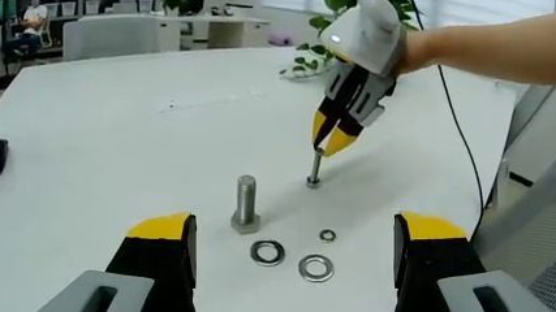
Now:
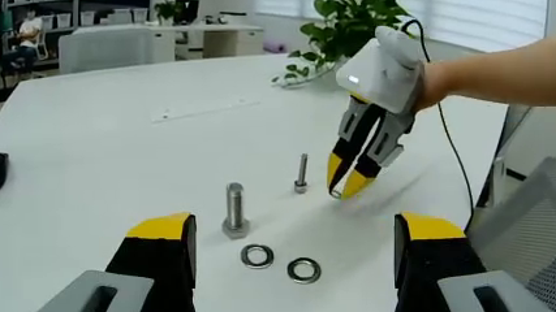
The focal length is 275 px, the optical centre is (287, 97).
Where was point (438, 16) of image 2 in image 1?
[446, 15]
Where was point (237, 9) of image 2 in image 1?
[244, 2]
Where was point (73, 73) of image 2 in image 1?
[77, 60]
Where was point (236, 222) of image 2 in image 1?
[246, 217]
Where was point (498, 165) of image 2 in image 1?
[502, 167]
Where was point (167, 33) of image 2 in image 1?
[172, 23]
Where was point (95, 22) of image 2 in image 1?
[100, 11]
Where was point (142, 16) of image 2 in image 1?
[147, 6]
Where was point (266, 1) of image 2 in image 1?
out of view
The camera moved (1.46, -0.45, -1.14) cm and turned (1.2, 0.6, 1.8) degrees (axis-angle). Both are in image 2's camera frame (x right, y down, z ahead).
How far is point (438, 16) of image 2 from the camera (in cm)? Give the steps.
Same point in image 1: (446, 15)
Lens distortion: too large to triangulate
Depth ≈ 222.5 cm
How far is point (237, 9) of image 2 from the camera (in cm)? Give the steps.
Same point in image 1: (244, 2)
Lens distortion: too large to triangulate
Depth ≈ 479.3 cm
